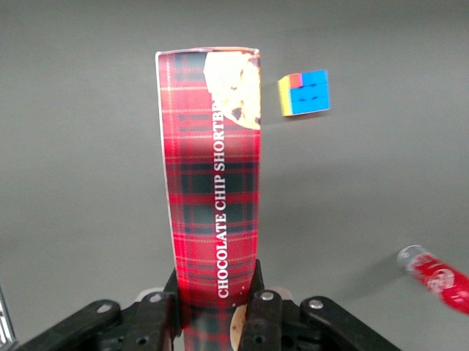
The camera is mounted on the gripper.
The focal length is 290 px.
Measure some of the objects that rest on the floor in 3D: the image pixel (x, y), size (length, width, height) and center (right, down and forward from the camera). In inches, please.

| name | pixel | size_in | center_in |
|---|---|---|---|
| Rubik's cube | [305, 93] | [2.6, 2.3, 1.7] | [4.1, -4.9, 17.2] |

